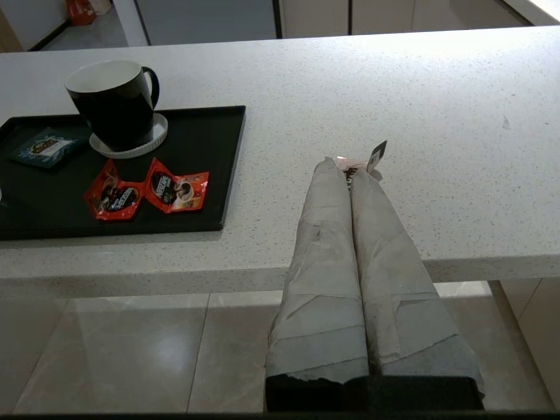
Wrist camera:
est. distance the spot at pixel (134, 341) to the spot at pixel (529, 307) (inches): 49
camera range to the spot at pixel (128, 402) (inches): 47
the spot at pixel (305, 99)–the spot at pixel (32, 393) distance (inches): 49
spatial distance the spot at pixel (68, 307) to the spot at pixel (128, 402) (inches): 17
